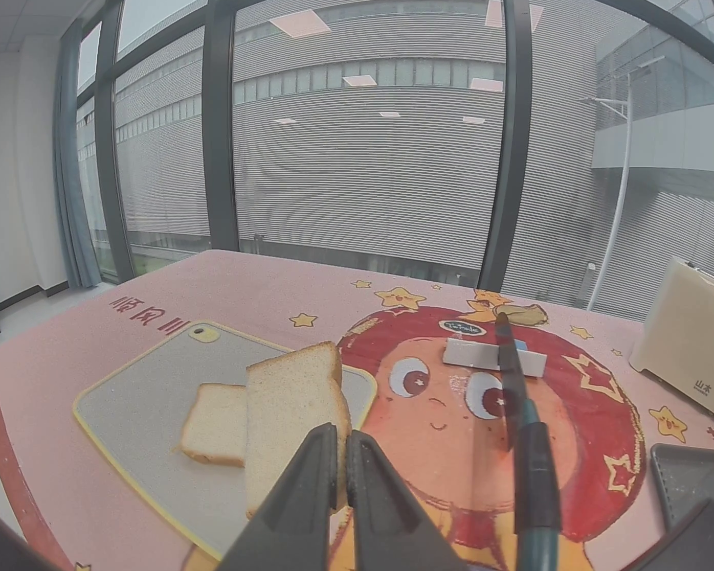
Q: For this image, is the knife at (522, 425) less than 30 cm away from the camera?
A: yes
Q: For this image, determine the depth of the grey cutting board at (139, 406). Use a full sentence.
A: The grey cutting board at (139, 406) appears at a camera distance of 18.6 cm.
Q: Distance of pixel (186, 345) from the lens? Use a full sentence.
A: Seen from the camera, pixel (186, 345) lies at a depth of 27.7 cm.
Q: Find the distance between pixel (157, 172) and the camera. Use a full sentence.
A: Pixel (157, 172) lies at roughly 158.4 cm from the camera.
